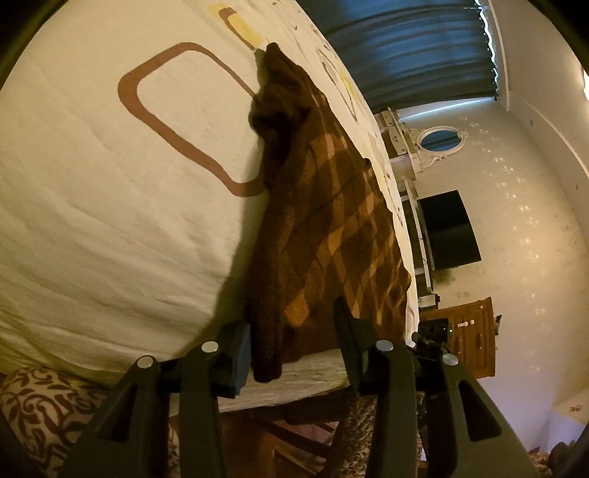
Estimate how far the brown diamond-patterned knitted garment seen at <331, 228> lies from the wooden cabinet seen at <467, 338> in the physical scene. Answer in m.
1.76 m
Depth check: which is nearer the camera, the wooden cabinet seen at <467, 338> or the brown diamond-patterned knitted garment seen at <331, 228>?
Closer: the brown diamond-patterned knitted garment
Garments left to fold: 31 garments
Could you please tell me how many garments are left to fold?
31 garments
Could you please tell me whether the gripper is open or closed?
The gripper is open.
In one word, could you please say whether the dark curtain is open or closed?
Closed
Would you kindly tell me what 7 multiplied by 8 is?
It is 56
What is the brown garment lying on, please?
A cream patterned sheet
